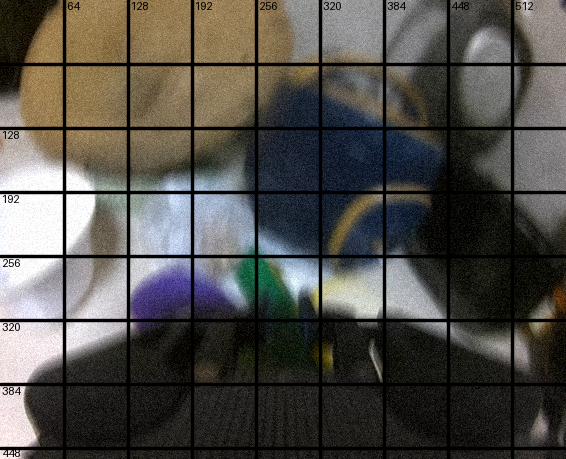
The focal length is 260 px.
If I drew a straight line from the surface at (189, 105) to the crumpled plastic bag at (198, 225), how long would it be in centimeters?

16.8cm.

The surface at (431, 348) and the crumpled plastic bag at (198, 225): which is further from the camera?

The crumpled plastic bag at (198, 225).

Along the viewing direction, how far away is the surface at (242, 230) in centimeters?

22.5cm.

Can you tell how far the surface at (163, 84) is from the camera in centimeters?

25.7cm.

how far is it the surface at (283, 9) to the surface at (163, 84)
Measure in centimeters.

17.5cm.

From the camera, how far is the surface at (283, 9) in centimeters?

24.2cm.

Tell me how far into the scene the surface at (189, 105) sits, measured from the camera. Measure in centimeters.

27.6cm.

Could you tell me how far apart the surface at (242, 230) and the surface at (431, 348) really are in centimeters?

18.3cm.

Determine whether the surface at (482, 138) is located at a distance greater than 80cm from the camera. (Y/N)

N.

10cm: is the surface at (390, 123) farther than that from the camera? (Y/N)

Y.

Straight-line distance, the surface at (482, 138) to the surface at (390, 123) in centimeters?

39.1cm.

